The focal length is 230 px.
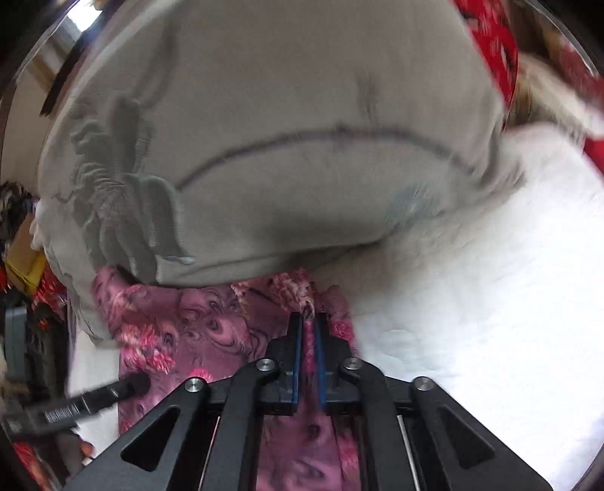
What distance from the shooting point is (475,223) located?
14.0 cm

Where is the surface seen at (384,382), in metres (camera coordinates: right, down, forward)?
(0.027, 0.043, 0.069)

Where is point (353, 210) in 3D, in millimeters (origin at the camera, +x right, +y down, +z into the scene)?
(29, -30, 141)

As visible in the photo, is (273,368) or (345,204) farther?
(345,204)

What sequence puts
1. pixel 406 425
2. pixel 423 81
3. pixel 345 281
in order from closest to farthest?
pixel 406 425 → pixel 423 81 → pixel 345 281

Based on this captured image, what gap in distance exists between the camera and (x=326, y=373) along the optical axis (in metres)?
0.079

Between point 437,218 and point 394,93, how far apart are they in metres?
0.098

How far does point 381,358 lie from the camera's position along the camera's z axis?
0.132 meters

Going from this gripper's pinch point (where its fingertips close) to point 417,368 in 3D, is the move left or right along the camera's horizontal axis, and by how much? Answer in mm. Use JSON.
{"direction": "right", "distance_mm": 67}

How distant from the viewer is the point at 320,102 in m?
0.097

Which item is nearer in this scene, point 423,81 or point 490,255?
point 423,81

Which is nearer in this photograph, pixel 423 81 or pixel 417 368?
pixel 423 81

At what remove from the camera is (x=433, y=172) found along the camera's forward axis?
4.92 inches

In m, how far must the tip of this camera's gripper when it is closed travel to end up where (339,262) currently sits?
0.060

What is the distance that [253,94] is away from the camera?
0.304ft

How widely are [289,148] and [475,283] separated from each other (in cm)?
14.2

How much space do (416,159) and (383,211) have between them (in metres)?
0.041

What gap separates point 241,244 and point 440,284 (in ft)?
0.443

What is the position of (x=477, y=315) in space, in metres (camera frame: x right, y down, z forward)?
(0.109, 0.036, 0.116)

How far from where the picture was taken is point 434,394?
61 millimetres

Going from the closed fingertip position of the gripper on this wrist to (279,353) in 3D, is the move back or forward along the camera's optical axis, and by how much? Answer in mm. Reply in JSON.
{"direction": "back", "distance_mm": 37}

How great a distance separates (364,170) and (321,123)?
37mm

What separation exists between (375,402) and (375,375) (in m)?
0.013

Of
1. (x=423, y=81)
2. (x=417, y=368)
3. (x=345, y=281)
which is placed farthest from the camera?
(x=345, y=281)

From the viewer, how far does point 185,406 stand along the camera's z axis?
0.057 metres

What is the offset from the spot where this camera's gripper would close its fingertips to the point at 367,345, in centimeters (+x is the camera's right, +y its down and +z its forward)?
(3.8, 1.9, 1.1)

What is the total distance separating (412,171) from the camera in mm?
124
